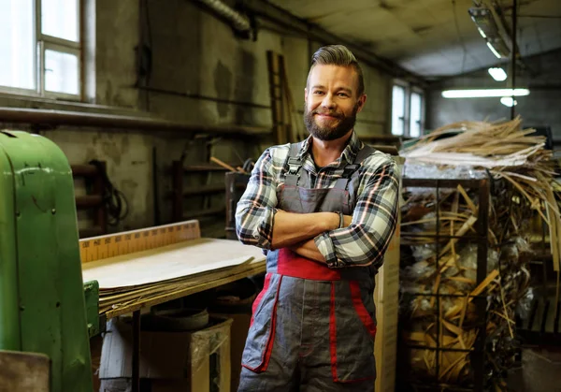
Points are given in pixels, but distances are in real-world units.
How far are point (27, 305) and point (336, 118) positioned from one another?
107 centimetres

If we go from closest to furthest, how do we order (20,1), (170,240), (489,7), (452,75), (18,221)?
(18,221)
(170,240)
(20,1)
(489,7)
(452,75)

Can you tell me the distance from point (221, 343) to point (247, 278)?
714 millimetres

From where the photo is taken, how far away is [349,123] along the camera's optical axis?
1954mm

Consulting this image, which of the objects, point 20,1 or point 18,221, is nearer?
point 18,221

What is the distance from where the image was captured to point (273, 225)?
6.16ft

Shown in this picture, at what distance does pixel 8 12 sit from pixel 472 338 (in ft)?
12.3

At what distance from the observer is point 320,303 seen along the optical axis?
5.98 feet

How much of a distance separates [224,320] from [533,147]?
2.60 meters

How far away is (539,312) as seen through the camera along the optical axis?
5430 mm

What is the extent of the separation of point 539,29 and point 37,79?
11.0 meters

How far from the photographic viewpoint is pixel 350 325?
1830 mm

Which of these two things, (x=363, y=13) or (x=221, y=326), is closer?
(x=221, y=326)

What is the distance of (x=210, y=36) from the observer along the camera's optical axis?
686 cm

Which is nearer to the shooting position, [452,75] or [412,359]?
[412,359]

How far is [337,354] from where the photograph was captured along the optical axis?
1806 mm

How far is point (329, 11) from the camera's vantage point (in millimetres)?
8602

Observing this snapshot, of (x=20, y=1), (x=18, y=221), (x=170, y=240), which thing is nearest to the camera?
(x=18, y=221)

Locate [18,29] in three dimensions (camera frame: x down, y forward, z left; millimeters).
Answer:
(-1193, 4461, 1881)

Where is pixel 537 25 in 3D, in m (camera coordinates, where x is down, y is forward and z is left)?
(-3.35, 12.26, -5.06)

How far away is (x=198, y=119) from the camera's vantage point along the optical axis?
22.0ft

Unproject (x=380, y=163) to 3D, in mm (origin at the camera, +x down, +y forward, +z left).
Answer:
(-102, 1938, -310)

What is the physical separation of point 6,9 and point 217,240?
92.7 inches
